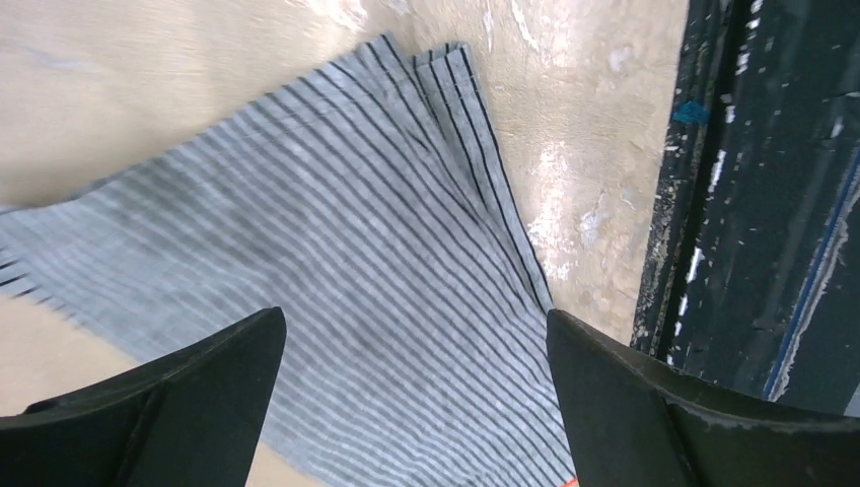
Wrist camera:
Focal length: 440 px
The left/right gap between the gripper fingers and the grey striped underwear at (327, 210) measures 3.9 centimetres left.
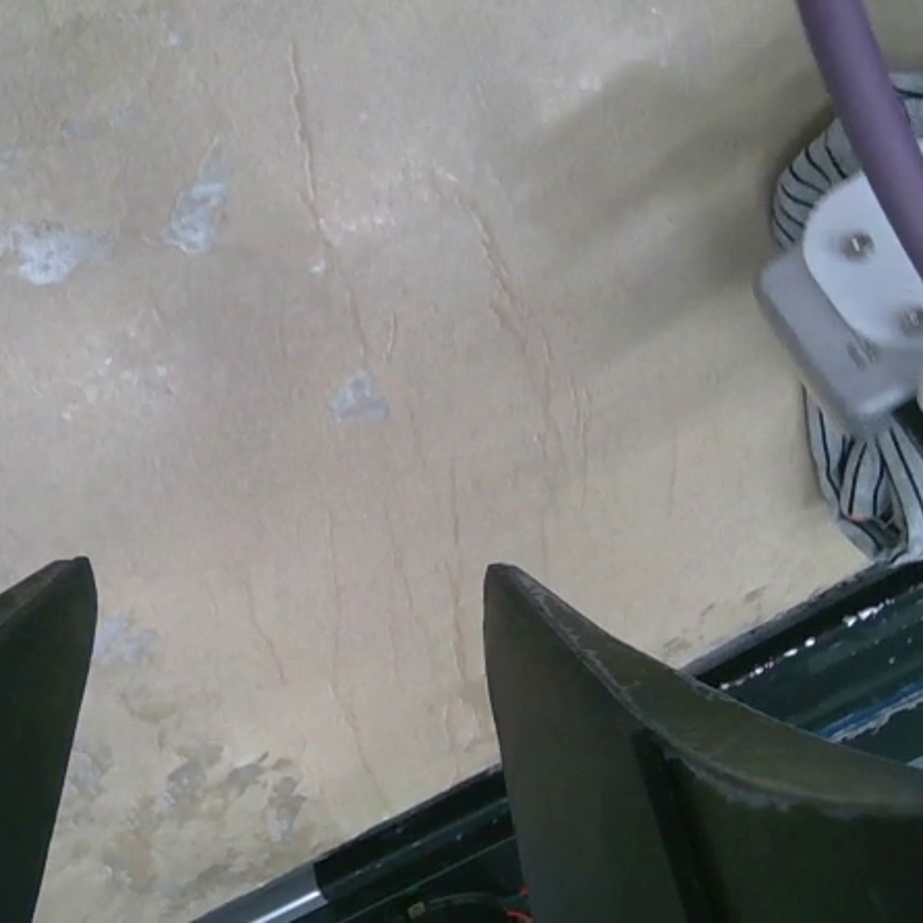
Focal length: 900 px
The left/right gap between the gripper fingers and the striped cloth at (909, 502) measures 19.1 centimetres right.
